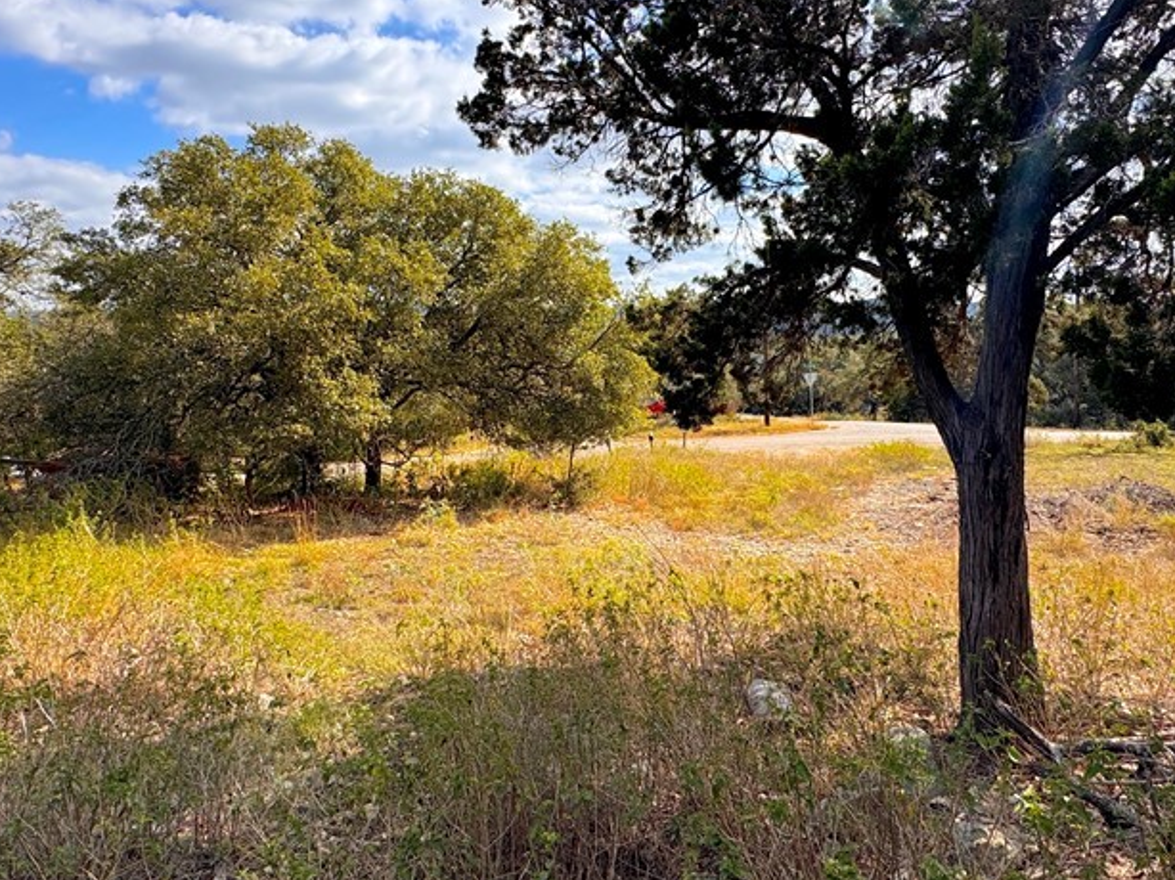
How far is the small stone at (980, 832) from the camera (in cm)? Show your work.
Endpoints: (952, 836), (1015, 843)
Physical span: about 23.1 cm
Apparent span = sqrt((1015 - 952)^2 + (843 - 836)^2) = 63 px
Focal length: about 710 px
Depth = focal length * physical span / apparent span = 710 * 23.1 / 63 = 260.3 cm
